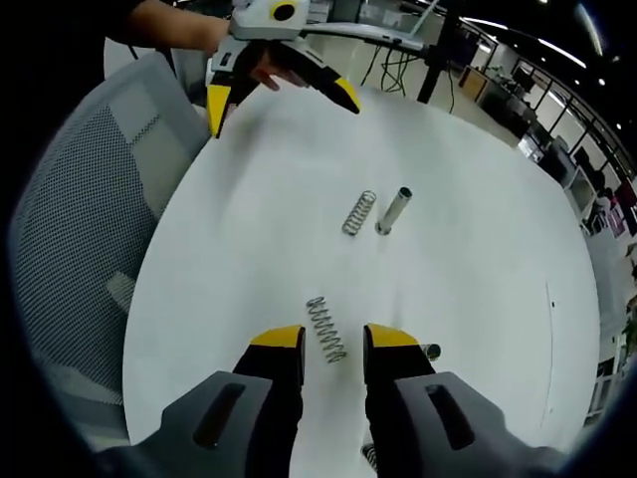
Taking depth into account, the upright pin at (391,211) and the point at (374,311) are 8.6 centimetres apart.
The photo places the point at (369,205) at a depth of 20.8 centimetres.
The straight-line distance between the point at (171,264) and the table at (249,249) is 8.0 centimetres.
